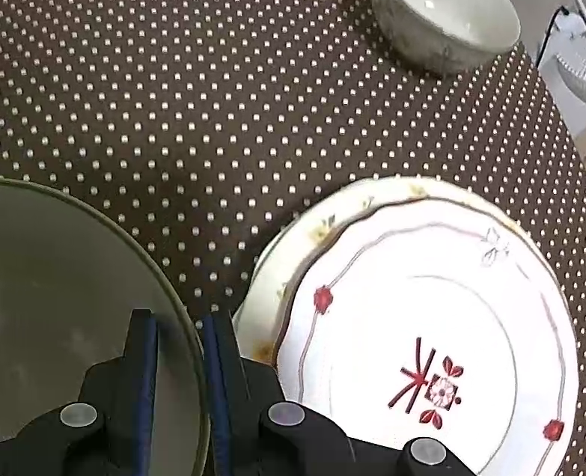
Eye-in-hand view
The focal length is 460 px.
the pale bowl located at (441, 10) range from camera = 0.34 m
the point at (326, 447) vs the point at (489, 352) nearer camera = the point at (326, 447)
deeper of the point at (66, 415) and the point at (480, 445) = the point at (480, 445)
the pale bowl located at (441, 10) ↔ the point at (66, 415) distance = 0.39 m
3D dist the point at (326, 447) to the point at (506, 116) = 0.36 m
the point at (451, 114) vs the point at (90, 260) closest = the point at (90, 260)
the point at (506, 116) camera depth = 0.35 m
